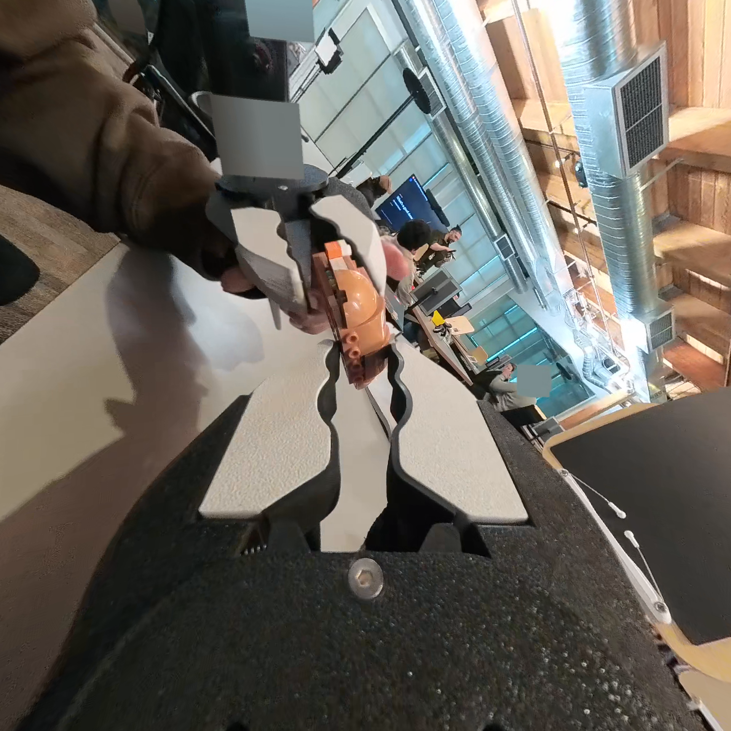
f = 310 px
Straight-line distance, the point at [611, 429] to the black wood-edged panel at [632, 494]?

117 mm.

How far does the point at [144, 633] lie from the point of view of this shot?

43 mm.

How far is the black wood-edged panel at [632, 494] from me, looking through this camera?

493 mm.

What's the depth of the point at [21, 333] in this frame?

164 mm.

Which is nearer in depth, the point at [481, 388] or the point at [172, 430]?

The point at [172, 430].

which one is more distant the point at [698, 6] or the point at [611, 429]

The point at [698, 6].

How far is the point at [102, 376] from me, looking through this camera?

183 mm.

